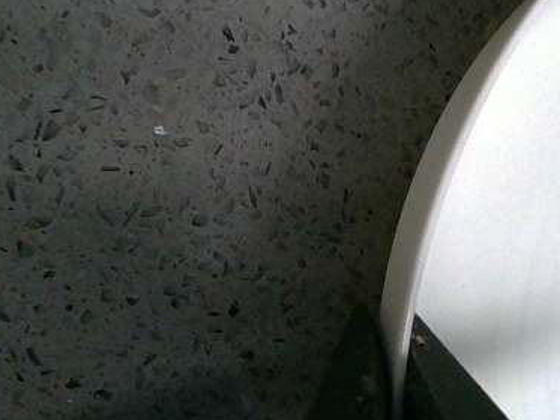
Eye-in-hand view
Input: I want to know how far pixel [92, 158] is from pixel [156, 407]. Measure in centimetres.
Output: 4.2
Input: I want to know how far pixel [212, 134] is from pixel [527, 95]. Measure in centimetres.
Output: 6.1
Input: I want to know how far pixel [430, 419] is from pixel [481, 330]. Measure in centimetres.
Output: 4.6
Input: Which is closer to the camera if you compare pixel [212, 134] and pixel [430, 419]?
Output: pixel [430, 419]
